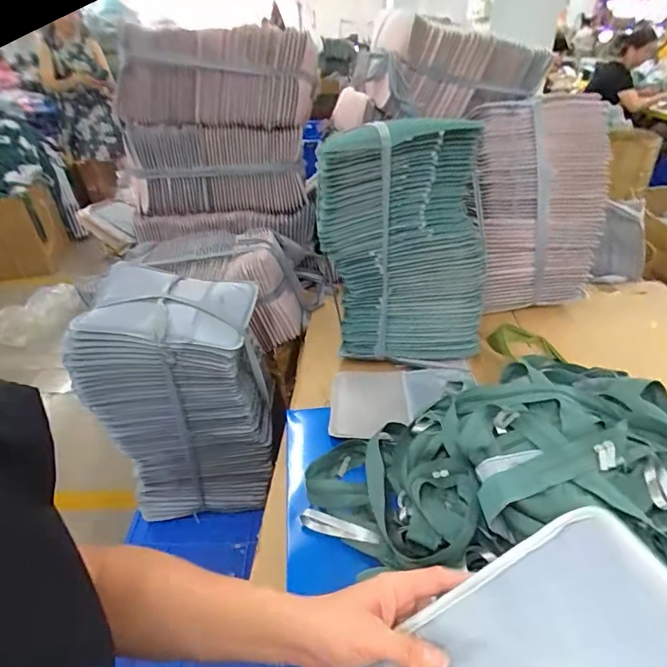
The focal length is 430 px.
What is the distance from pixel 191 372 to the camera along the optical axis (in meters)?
0.750

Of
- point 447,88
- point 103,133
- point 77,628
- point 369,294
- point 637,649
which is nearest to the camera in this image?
point 77,628

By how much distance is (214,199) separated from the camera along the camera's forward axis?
1.183 meters

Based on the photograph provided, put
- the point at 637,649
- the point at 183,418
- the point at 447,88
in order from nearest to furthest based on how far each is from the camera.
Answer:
the point at 637,649, the point at 183,418, the point at 447,88

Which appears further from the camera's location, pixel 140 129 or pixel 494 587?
pixel 140 129

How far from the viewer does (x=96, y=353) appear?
0.716m

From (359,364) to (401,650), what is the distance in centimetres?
62.1

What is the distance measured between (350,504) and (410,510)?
0.275 ft

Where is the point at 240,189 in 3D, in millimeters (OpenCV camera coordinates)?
(-253, -391, 1169)

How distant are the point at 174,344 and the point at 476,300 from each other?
590mm

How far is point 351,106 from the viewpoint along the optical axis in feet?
3.789

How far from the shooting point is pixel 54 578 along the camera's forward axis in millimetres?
280

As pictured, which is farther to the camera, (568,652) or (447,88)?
(447,88)

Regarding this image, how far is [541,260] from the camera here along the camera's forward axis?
1.019 metres

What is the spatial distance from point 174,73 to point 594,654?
1.251 meters

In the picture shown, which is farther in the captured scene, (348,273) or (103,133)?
(103,133)

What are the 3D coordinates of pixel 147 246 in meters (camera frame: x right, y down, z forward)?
(-0.512, -0.240, 1.182)

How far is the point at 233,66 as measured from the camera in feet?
3.341

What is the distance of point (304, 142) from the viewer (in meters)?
1.203

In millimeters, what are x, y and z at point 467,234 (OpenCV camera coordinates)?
(255, -188, 817)

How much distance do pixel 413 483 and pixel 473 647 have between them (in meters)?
0.249

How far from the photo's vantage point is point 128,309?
2.465ft

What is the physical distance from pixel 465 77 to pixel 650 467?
929mm
